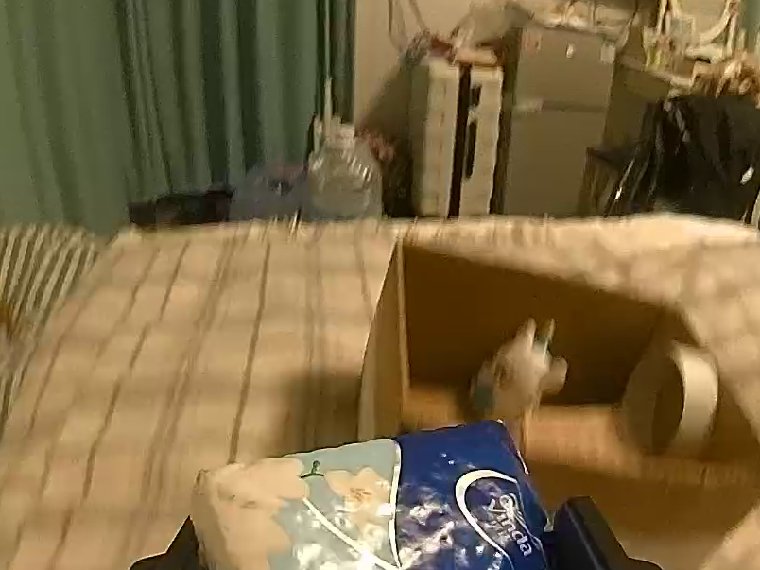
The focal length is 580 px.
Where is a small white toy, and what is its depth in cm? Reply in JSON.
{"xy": [514, 380], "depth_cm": 38.8}
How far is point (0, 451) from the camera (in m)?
0.34
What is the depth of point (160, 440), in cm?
33.6
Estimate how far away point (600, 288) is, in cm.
39.8
